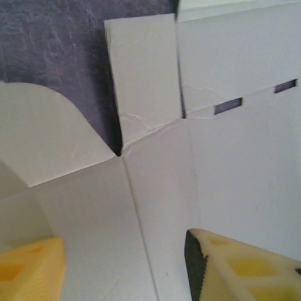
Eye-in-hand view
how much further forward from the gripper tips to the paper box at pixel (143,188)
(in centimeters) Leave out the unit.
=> 2.6
